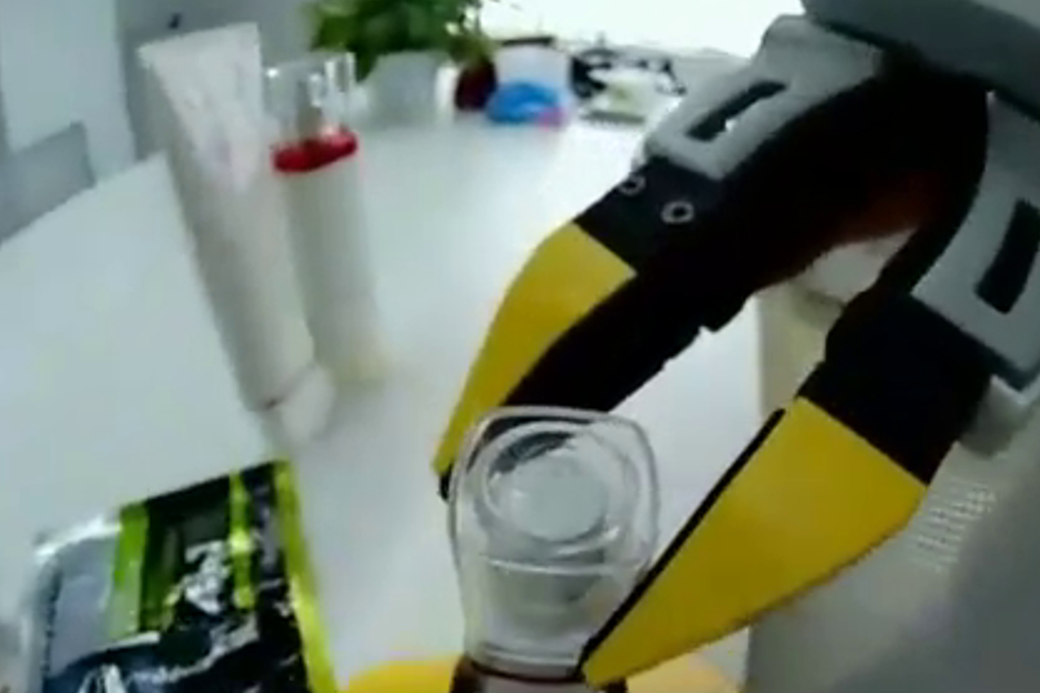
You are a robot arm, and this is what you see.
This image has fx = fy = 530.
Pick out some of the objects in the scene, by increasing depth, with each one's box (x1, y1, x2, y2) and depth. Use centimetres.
- white squeeze tube: [140, 25, 332, 444], 12.8 cm
- white squeeze tube: [267, 55, 387, 381], 18.9 cm
- blue plastic item: [484, 82, 564, 125], 75.0 cm

